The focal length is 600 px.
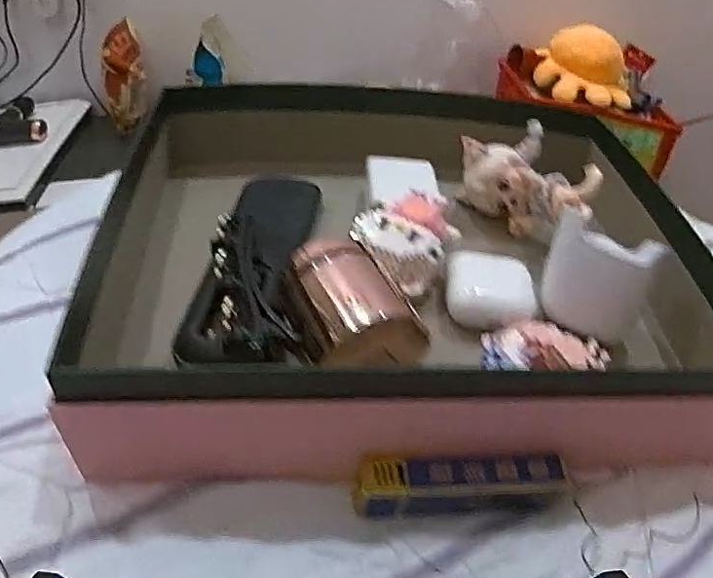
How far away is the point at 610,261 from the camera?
10.01 inches

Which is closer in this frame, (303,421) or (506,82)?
(303,421)

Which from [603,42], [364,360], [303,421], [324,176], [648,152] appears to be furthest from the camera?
[648,152]

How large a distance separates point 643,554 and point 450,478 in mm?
87

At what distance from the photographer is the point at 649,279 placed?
259 mm

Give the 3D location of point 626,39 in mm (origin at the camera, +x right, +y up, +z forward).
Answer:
(572, 558, 1121)

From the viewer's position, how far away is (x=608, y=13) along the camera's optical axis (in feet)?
3.562

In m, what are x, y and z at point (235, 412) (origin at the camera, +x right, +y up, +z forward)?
(-0.039, -0.039, 0.185)

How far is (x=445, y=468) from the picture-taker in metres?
0.204

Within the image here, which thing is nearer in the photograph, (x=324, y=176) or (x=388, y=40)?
(x=324, y=176)

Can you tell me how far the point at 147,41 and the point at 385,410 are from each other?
1.137m

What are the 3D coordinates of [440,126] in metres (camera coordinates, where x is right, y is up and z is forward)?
(0.054, 0.106, 0.375)

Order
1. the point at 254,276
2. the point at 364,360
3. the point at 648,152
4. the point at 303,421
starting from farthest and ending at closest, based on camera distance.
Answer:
the point at 648,152 > the point at 254,276 > the point at 364,360 > the point at 303,421

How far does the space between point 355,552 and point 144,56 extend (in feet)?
3.826

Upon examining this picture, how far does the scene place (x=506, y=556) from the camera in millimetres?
196

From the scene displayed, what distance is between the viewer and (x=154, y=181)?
0.323 m

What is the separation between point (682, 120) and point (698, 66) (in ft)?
0.471

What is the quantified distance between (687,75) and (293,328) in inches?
51.99

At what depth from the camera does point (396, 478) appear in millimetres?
199

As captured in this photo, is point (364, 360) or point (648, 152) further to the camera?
point (648, 152)

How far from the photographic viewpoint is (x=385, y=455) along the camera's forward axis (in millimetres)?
205

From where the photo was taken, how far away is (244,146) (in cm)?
36.9

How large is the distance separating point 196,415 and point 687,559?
0.196 m
